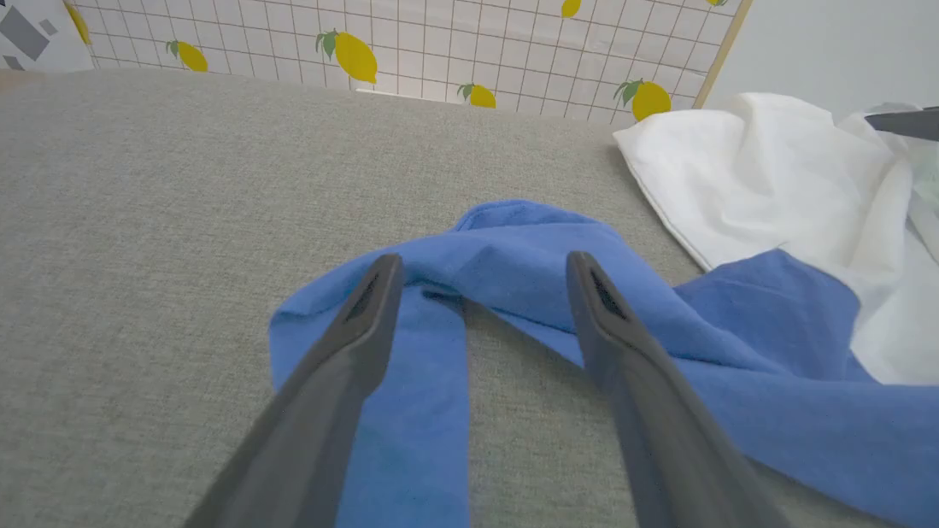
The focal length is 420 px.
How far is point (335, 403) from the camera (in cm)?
6.8
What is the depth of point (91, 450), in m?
0.121
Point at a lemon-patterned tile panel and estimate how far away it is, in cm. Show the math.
Location: (437, 13)
Edge pixels: (90, 34), (733, 34)
Apparent span = 733 - 90 = 643 px
Actual span ~ 122.7 cm
Depth = focal length * actual span / apparent span = 420 * 122.7 / 643 = 80.1 cm
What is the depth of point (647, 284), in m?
0.152
